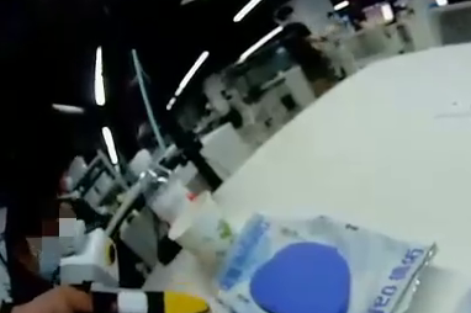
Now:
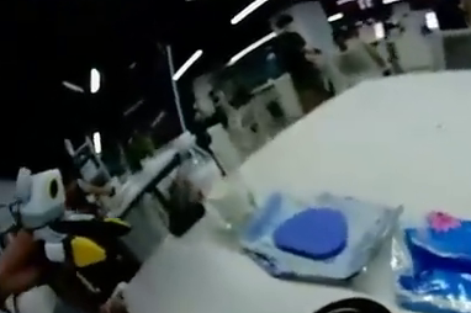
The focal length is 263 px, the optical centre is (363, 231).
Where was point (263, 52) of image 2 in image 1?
[272, 46]
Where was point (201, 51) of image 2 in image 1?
[207, 52]
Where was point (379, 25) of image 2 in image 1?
[386, 7]
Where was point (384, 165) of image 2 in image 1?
[405, 165]
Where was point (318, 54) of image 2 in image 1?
[326, 42]
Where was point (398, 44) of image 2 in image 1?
[409, 26]
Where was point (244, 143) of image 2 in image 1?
[258, 138]
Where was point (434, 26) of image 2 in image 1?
[443, 3]
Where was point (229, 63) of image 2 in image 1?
[239, 61]
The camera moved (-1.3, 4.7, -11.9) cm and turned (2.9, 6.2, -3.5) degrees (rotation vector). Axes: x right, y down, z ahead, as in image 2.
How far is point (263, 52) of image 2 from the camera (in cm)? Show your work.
Match in image 1: (272, 46)
Lens distortion: too large to triangulate
Depth ~ 325.2 cm
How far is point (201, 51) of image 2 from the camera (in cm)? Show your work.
Match in image 1: (207, 52)
Lens distortion: too large to triangulate
Depth ~ 320.5 cm
